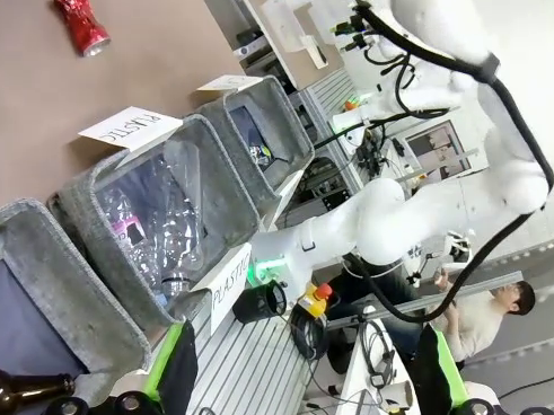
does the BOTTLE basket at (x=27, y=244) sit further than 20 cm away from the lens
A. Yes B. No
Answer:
A. Yes
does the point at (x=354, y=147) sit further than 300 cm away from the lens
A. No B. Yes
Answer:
A. No
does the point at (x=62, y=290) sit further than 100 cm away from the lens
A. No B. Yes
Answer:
A. No
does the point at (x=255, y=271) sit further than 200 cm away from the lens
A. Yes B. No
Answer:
B. No
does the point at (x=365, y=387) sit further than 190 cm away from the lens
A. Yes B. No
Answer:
B. No
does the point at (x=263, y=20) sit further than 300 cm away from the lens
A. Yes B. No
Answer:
B. No
